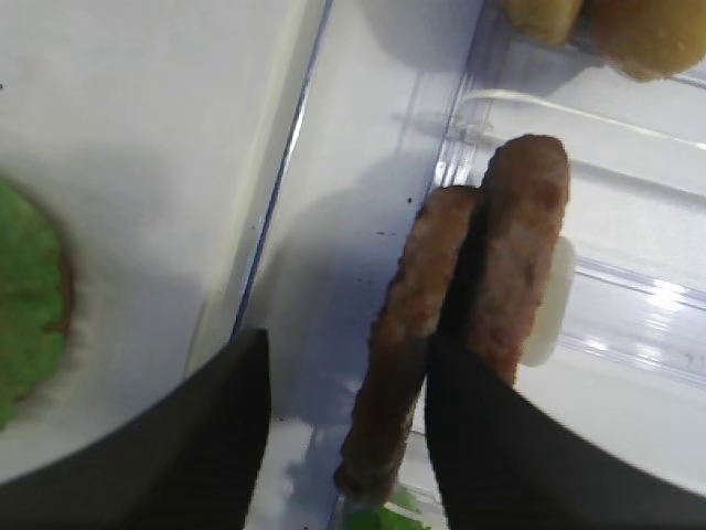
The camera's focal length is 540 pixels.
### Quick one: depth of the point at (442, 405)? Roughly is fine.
4 in from the camera.

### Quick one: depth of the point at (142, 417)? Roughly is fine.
3 in from the camera.

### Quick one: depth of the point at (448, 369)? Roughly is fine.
4 in from the camera.

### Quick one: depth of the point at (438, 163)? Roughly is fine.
8 in from the camera.

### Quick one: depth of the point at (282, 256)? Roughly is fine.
8 in from the camera.

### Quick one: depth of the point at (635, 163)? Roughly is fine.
8 in from the camera.

